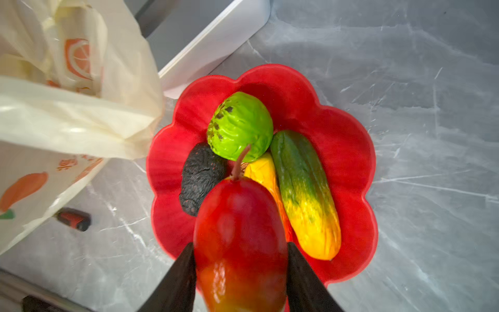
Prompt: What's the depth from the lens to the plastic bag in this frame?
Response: 6.6 centimetres

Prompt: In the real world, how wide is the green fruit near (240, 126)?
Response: 6.2 centimetres

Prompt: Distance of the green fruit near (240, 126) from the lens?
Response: 15.6 centimetres

